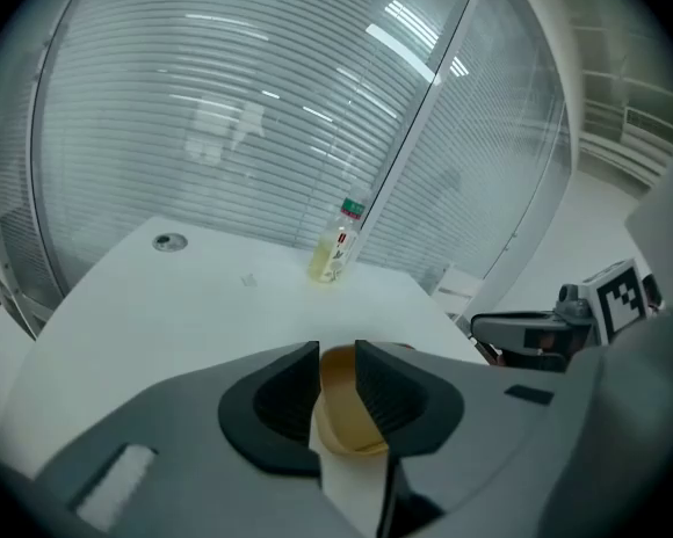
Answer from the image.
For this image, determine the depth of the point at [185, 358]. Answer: 13.8cm.
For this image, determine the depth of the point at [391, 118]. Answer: 33.3cm.
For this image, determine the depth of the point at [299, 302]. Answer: 29.0cm.
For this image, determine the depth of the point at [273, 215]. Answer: 39.1cm.
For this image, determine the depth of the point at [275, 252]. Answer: 38.1cm.
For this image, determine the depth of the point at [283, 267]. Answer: 35.0cm.
